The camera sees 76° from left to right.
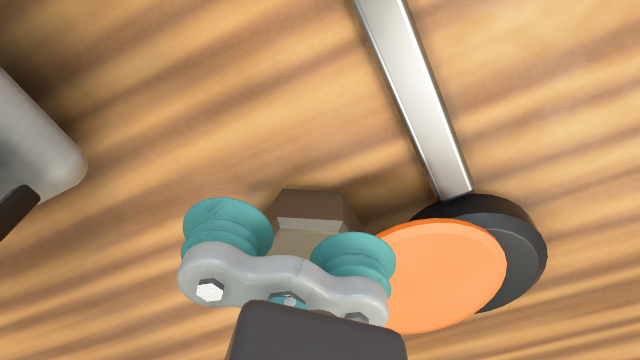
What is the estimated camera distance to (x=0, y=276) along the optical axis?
0.335 m

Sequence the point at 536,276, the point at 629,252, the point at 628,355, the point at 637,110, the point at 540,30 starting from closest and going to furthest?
the point at 540,30 < the point at 637,110 < the point at 536,276 < the point at 629,252 < the point at 628,355

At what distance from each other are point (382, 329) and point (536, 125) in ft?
0.696

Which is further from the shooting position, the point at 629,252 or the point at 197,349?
the point at 197,349

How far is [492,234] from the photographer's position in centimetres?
25.6

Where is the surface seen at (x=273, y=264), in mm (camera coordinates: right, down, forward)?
(-15, 27, 128)

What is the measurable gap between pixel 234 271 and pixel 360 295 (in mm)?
40

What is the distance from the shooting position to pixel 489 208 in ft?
0.844

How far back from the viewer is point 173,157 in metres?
0.264

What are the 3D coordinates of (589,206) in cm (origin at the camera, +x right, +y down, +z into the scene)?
(18.2, 1.8, 27.6)

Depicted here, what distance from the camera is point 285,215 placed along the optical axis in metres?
0.249

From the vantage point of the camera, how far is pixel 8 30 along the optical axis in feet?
0.723

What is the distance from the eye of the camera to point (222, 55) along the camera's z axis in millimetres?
225

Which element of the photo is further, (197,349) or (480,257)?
(197,349)

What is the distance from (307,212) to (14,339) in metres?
0.336

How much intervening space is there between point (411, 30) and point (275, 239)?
0.141 m

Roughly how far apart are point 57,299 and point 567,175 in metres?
0.407

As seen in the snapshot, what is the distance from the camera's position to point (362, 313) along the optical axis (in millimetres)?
133

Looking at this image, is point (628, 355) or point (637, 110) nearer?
point (637, 110)

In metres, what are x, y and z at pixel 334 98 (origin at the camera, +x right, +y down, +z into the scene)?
(0.008, -0.047, 0.237)

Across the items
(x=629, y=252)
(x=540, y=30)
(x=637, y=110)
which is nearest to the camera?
(x=540, y=30)

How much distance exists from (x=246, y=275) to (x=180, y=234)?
19.4cm

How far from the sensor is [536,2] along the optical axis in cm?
20.4
